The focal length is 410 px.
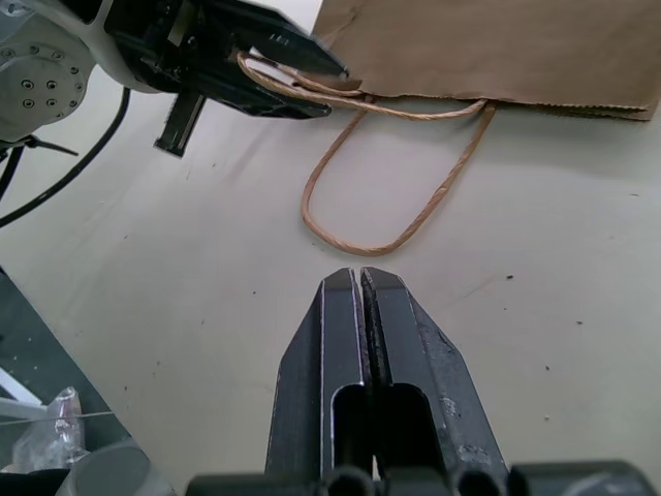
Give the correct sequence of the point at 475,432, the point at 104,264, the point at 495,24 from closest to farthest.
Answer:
the point at 475,432
the point at 495,24
the point at 104,264

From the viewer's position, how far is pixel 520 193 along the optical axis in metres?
0.16

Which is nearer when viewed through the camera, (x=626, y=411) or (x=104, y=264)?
(x=626, y=411)

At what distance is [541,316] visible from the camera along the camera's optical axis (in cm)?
13.8

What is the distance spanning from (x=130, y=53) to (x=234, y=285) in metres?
0.12

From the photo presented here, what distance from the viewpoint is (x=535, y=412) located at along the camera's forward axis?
12.5 centimetres

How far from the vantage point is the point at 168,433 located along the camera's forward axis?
0.18 m

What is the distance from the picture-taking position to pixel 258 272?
0.21 m

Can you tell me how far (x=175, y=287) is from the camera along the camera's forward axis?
0.762ft

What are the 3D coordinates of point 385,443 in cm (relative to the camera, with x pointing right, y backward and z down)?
(1.0, -6.4, 3.1)

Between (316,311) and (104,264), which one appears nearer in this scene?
(316,311)

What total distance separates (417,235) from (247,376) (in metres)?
0.10

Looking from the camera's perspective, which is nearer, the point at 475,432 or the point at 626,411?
the point at 475,432

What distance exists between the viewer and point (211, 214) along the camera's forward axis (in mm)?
250

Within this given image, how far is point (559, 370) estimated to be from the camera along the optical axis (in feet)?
0.42

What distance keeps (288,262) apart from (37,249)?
251mm

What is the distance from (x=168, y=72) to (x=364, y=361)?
0.18 metres

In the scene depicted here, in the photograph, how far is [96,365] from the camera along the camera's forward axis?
23.1 centimetres

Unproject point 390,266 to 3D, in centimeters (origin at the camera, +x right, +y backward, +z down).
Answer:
(2.8, -17.4, 0.8)

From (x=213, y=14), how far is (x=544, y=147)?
0.493ft

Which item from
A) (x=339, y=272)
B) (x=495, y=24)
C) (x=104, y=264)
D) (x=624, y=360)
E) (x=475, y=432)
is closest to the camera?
(x=475, y=432)

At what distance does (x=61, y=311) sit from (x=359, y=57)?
0.834 ft

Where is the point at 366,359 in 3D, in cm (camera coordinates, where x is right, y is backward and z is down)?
(0.7, -6.8, 1.9)
